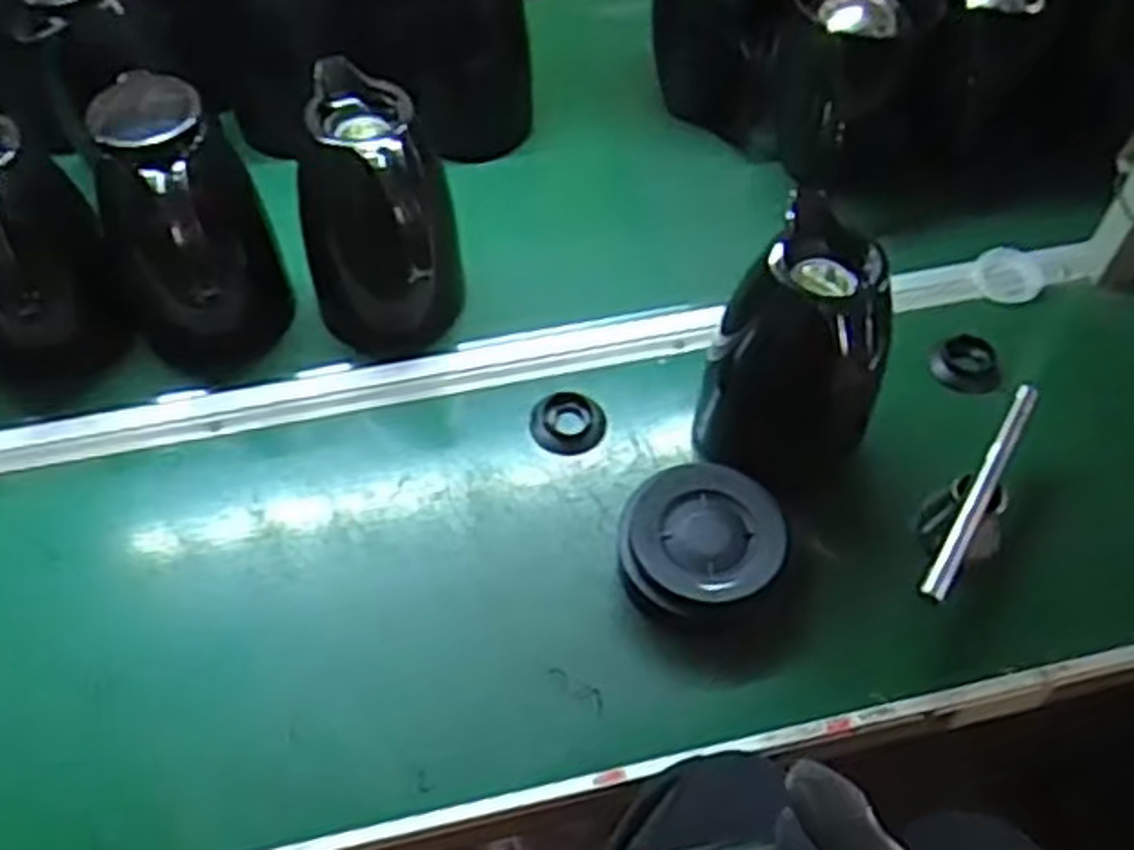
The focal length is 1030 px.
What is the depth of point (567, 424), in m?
0.821
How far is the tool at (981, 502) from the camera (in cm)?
71.7
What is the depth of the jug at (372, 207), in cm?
82.0
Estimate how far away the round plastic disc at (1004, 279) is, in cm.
90.8
